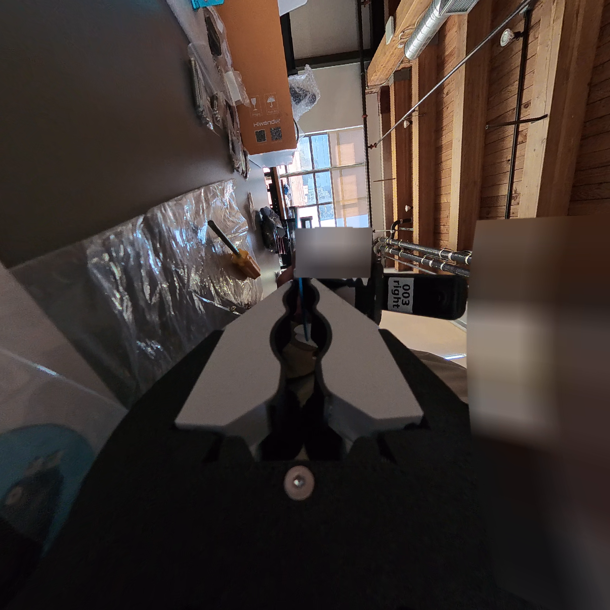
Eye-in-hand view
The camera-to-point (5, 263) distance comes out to 56 millimeters.
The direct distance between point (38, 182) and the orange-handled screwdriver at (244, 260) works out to 183 millimeters.
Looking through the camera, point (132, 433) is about 62 millimeters away.
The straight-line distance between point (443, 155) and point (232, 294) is 5259 millimeters.
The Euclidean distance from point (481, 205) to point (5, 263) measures 4541 millimeters.
